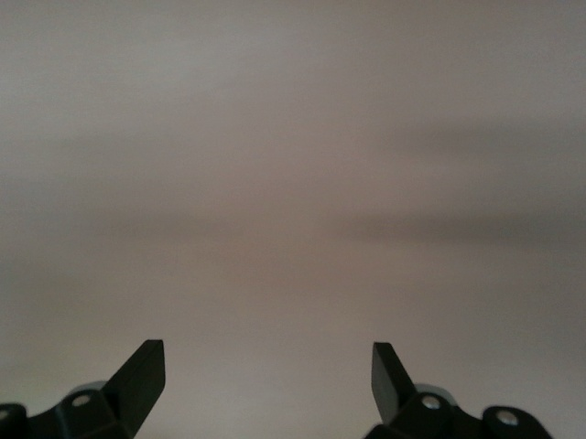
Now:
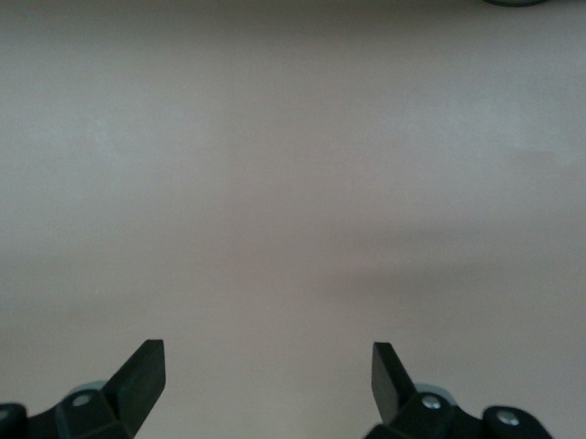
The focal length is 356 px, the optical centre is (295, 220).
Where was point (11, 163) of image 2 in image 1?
[120, 125]
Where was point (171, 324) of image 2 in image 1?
[300, 327]
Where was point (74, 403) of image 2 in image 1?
on the gripper
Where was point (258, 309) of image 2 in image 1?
[410, 325]
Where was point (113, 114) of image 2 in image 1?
[241, 60]
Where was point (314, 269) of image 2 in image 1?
[497, 288]
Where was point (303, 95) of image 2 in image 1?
[541, 26]
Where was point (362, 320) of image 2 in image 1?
[551, 358]
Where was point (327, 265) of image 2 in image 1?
[517, 285]
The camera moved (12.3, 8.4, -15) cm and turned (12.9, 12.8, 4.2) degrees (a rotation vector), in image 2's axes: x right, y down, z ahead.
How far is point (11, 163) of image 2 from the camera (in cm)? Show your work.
Same point in image 1: (120, 125)
Lens distortion: small
Corrected for the turn = (120, 125) rotated by (-12.9, -12.8, -4.2) degrees = (11, 217)
Parallax in y = 217 - 163 = 54 px
Pixels from centre = 217 - 220 = -3 px
Depth = (focal length · move down - pixels from centre · move ahead) / parallax = (356 · 8.4 - (-3) · (-15)) / 54 = (2990.4 - 45) / 54 = 2945.4 / 54 = 54.5 cm
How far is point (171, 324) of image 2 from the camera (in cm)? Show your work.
Same point in image 1: (300, 327)
Lens distortion: small
Corrected for the turn = (300, 327) rotated by (-12.9, -12.8, -4.2) degrees = (228, 429)
Parallax in y = 429 - 324 = 105 px
Pixels from centre = 429 - 220 = 209 px
Depth = (focal length · move down - pixels from centre · move ahead) / parallax = (356 · 8.4 - 209 · (-15)) / 105 = (2990.4 - (-3135)) / 105 = 6125.4 / 105 = 58.3 cm
